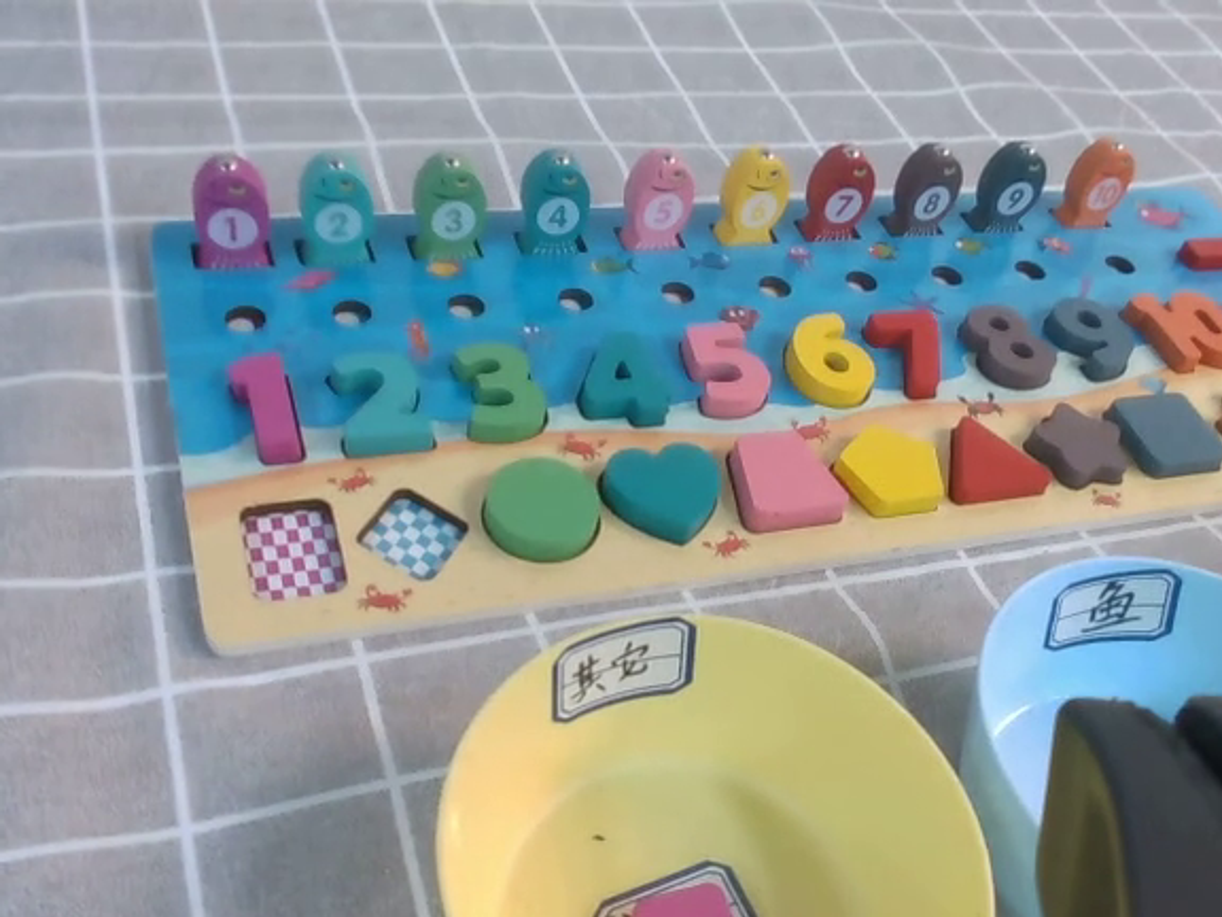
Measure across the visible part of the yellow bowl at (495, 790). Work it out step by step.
Physical size ~ 11.9 cm
Edge pixels: (438, 817), (974, 817)
Apparent size = 974 - 438 = 536 px
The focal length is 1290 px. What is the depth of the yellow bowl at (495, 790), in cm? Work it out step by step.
Depth = focal length * physical size / apparent size = 1290 * 11.9 / 536 = 28.6 cm
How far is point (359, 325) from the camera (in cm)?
41.9
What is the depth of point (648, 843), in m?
0.318
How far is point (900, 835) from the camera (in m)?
0.305
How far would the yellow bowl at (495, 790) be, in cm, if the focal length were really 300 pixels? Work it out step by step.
Depth = focal length * physical size / apparent size = 300 * 11.9 / 536 = 6.7 cm
